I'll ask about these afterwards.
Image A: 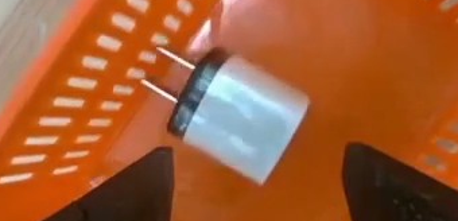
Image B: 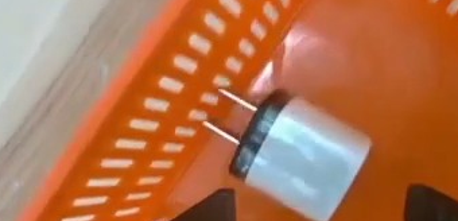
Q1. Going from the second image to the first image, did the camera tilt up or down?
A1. down

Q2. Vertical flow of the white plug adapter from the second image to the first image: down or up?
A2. up

